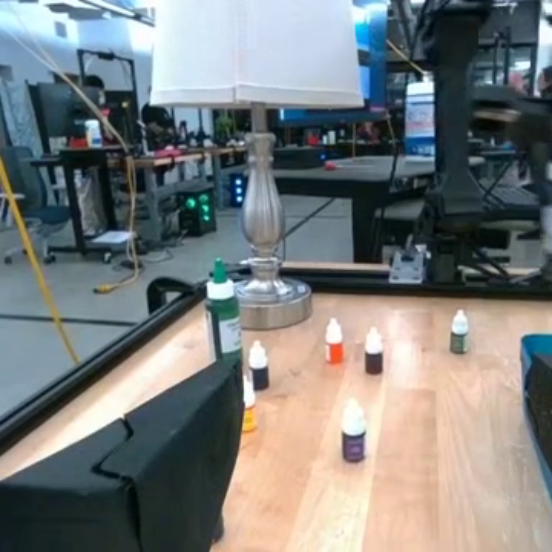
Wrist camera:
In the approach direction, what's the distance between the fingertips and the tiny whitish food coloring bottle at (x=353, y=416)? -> 227 mm
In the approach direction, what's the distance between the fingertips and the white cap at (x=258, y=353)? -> 339 mm
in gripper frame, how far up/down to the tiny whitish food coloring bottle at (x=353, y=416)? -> Down: 173 mm
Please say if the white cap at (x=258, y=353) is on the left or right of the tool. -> Left
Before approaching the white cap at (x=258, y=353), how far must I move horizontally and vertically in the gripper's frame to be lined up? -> Left: 87 mm; down: 179 mm
